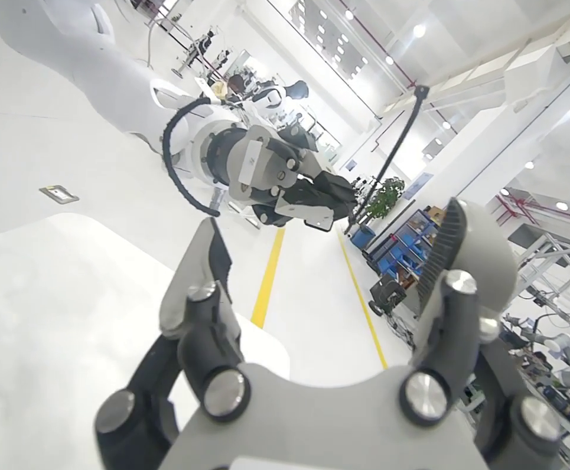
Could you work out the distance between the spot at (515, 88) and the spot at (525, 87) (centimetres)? 22 centimetres.
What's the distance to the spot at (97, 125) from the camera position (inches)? 96 inches.
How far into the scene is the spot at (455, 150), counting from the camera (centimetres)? 503 centimetres.
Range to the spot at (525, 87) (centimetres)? 442 centimetres.
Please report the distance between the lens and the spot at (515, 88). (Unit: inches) 182 inches.
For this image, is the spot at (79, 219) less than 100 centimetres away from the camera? Yep.
